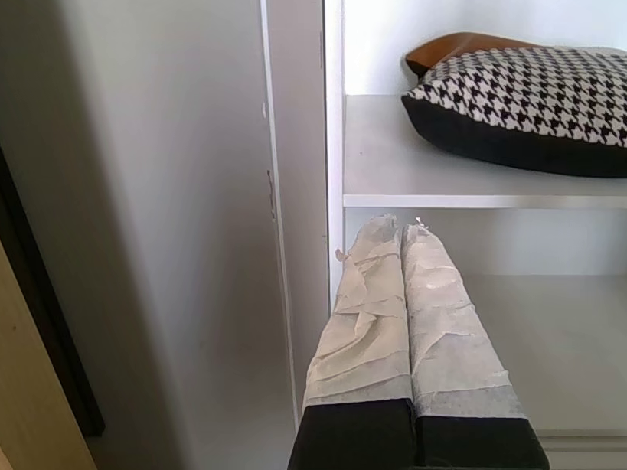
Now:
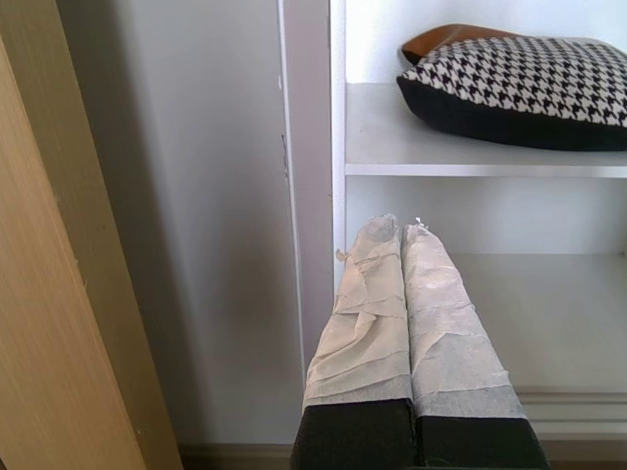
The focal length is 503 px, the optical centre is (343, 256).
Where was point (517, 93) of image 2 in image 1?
[538, 113]
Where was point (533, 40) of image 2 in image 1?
[553, 52]
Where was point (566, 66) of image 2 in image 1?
[592, 83]
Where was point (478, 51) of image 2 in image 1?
[493, 65]
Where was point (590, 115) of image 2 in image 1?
[622, 139]
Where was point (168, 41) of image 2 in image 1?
[130, 60]
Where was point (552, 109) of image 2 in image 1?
[578, 132]
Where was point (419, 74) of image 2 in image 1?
[426, 93]
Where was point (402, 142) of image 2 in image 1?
[407, 166]
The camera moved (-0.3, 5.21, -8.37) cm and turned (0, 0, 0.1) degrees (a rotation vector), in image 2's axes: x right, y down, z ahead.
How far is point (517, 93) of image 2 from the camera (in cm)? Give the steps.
In image 1: (538, 113)
Lens distortion: small
With the camera's turn undone = (538, 113) rotated by (0, 0, -0.1) degrees = (538, 113)
Parallax in x = 538 - 517 = 21 px
Pixels from centre = 538 - 343 = 195 px
Depth = (focal length * move right - pixels from centre * move ahead) / parallax = (503 * (-0.3) - 195 * (-8.37)) / 21 = (-150.9 - (-1632.15)) / 21 = 1481.25 / 21 = 70.5 cm
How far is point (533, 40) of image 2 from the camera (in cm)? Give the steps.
In image 1: (553, 52)
Lens distortion: small
With the camera's turn undone = (553, 52) rotated by (0, 0, -0.1) degrees = (553, 52)
Parallax in x = 553 - 533 = 20 px
Pixels from centre = 553 - 343 = 210 px
Depth = (focal length * move right - pixels from centre * move ahead) / parallax = (503 * (-0.3) - 210 * (-8.37)) / 20 = (-150.9 - (-1757.7)) / 20 = 1606.8 / 20 = 80.3 cm
